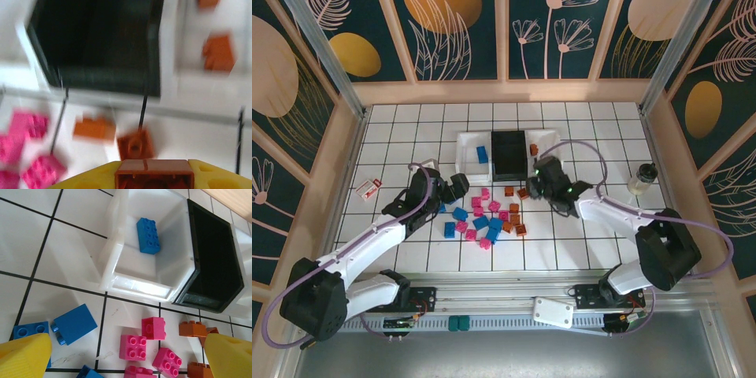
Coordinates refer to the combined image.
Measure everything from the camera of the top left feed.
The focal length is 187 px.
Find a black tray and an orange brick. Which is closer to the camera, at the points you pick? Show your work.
Black tray: pixel (102, 34), depth ~ 23.5 cm
Orange brick: pixel (153, 183), depth ~ 7.5 cm
Depths: 7.5 < 23.5
Answer: orange brick
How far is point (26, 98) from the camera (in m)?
0.241
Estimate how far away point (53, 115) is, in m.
0.227
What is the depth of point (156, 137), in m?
0.195
